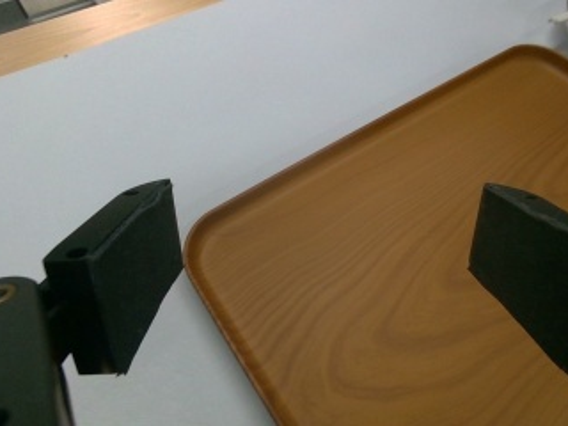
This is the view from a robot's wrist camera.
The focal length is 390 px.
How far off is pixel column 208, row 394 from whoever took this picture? Roughly 0.206 m.
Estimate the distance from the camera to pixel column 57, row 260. Its depth is about 0.071 m.
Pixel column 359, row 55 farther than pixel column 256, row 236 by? 0.101 m behind.
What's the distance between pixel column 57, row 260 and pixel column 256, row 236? My estimate is 0.184 m.
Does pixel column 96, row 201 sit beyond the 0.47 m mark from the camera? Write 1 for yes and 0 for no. 0
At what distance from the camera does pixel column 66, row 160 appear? Pixel column 66, row 160 sits about 0.289 m away.
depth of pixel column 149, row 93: Somewhere near 0.327 m.
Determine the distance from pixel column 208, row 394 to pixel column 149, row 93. Estimated: 0.243 m.
